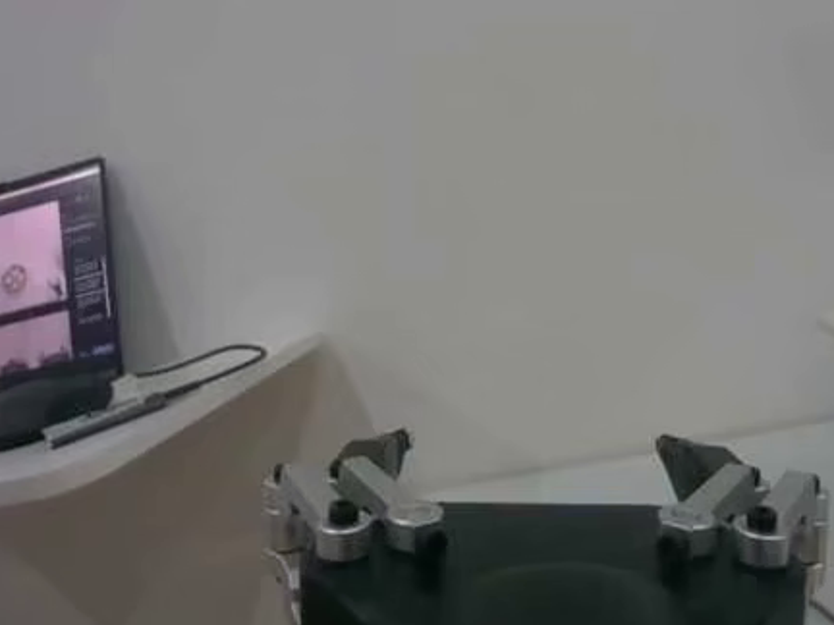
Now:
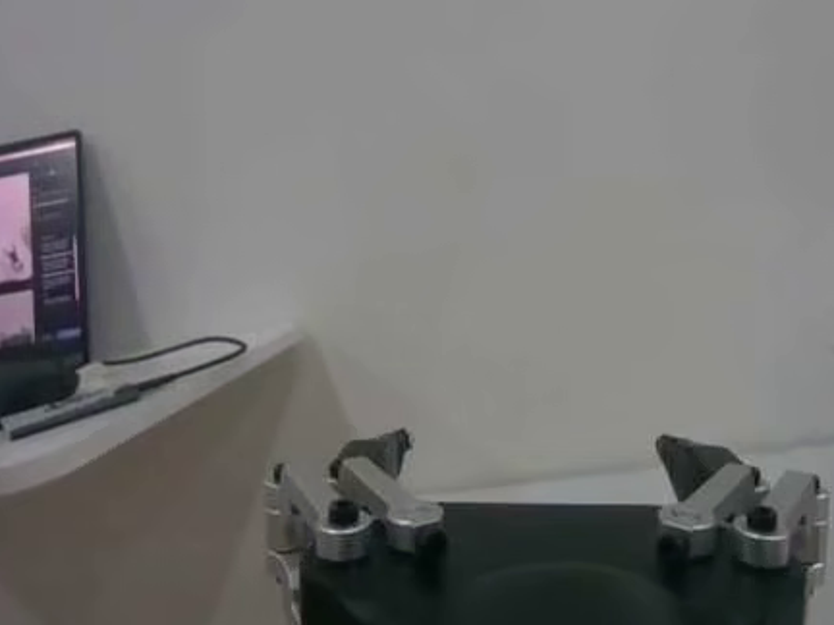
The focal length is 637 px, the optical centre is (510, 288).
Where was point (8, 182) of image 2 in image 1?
[40, 210]
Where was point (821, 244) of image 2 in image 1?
[822, 221]
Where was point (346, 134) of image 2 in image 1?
[351, 143]
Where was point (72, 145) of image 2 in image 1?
[96, 172]
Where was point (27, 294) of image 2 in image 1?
[63, 314]
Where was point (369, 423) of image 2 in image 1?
[387, 420]
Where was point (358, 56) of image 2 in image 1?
[358, 68]
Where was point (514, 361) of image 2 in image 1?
[526, 354]
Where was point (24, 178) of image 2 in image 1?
[54, 206]
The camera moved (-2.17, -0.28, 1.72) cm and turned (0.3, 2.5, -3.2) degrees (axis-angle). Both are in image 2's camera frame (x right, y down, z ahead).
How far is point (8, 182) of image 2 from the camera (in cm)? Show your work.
Same point in image 1: (40, 210)
Lens distortion: small
With the camera's turn undone = (40, 210) rotated by (-0.3, -2.5, 3.2) degrees = (1, 183)
Disparity in x = 1 − 8 = -7 px, too small to triangulate
Depth ≈ 69.3 cm
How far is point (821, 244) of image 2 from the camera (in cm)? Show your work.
Same point in image 1: (822, 221)
Lens distortion: small
With the camera's turn undone = (822, 221) rotated by (-0.3, -2.5, 3.2) degrees = (791, 242)
Disparity in x = 791 − 821 = -30 px
Pixels from centre = 791 − 510 = 281 px
Depth = (focal length × move right − pixels from centre × move ahead) ÷ disparity = (637 × (-2.17) − 281 × 1.72) ÷ (-30) = (-1382.29 − 483.32) ÷ (-30) = -1865.61 ÷ (-30) = 62.2 cm
